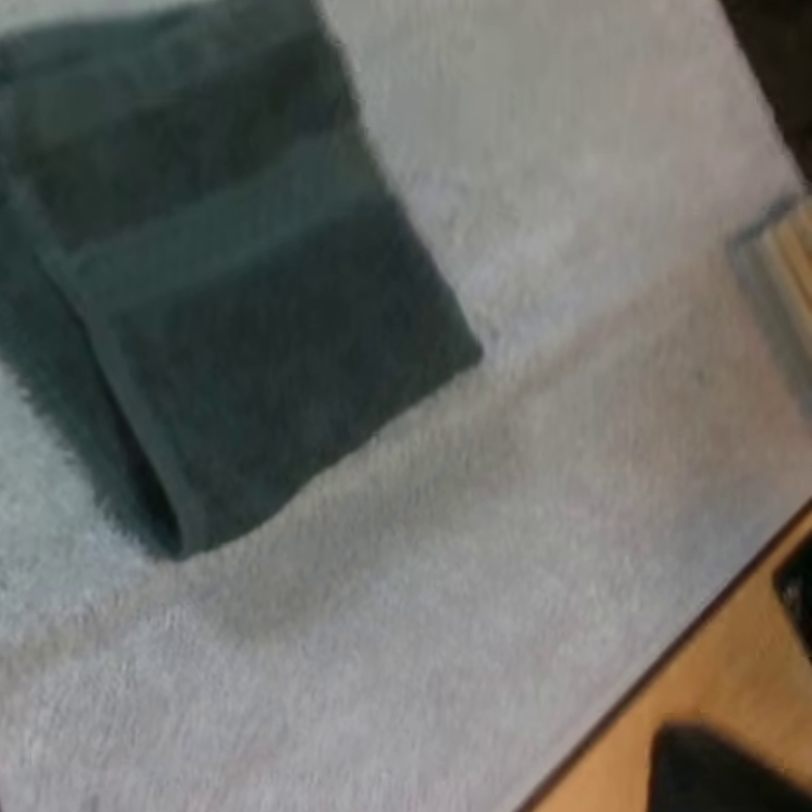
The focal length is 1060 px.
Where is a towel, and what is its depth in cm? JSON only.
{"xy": [171, 218], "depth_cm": 34.1}
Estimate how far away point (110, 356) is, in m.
0.321
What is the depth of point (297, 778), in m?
0.334
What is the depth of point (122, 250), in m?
0.330
